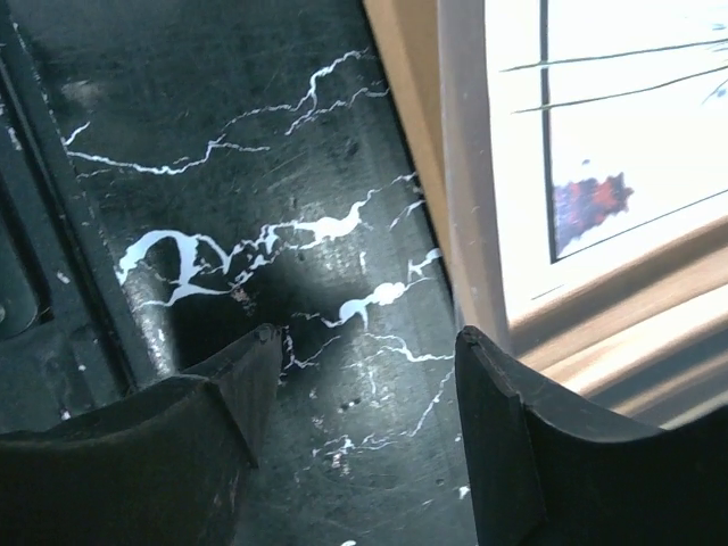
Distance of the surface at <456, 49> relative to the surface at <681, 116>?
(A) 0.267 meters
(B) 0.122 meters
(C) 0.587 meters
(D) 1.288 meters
B
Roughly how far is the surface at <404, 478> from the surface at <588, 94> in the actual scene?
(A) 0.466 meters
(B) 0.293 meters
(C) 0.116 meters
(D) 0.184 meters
D
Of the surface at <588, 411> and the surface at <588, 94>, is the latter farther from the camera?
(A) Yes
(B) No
A
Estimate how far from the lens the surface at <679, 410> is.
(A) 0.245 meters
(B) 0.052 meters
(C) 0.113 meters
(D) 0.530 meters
A
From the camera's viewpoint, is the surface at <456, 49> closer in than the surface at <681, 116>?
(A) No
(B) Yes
B
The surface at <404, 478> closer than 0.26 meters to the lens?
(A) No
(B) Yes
B
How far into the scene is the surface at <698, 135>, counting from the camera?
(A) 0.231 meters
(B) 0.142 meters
A
